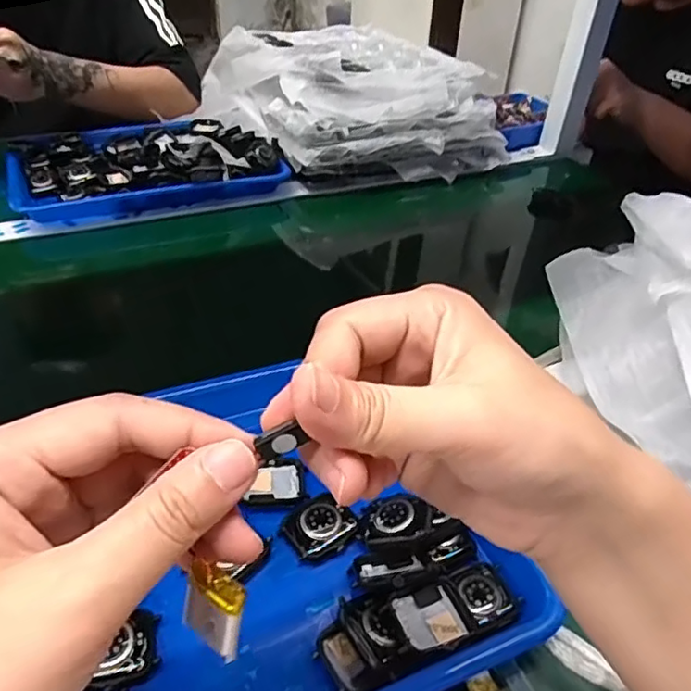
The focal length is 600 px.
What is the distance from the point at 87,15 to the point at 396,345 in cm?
99.1

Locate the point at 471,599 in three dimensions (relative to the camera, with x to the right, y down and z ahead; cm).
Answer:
(6.9, 14.0, 32.9)

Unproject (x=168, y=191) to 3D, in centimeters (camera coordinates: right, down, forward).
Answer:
(-21.1, -18.3, 71.2)

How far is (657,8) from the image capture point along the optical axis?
3.290 ft

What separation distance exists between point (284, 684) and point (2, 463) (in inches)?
8.70

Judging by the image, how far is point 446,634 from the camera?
12.28 inches

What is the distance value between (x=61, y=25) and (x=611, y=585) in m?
1.074

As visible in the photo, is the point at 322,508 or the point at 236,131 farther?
the point at 236,131

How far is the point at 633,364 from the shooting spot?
44.3 cm

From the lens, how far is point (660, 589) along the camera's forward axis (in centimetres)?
20.5

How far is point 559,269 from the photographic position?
512mm

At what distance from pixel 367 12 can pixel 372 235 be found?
1413 millimetres

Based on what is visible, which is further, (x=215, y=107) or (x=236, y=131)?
(x=215, y=107)

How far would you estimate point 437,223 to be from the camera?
87.4 centimetres

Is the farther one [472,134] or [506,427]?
[472,134]

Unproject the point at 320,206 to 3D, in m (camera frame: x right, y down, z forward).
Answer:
(-0.034, -0.189, 0.810)

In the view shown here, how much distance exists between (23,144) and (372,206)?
467 millimetres

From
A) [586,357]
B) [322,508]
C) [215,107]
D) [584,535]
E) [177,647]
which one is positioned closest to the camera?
[584,535]

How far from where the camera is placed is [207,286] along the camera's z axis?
106.3 centimetres

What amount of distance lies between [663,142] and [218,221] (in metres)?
0.641

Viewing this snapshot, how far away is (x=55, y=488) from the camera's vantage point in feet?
0.498

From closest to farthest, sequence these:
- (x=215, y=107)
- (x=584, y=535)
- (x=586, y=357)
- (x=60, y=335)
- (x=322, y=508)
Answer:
(x=584, y=535), (x=322, y=508), (x=586, y=357), (x=215, y=107), (x=60, y=335)

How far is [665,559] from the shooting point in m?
0.200
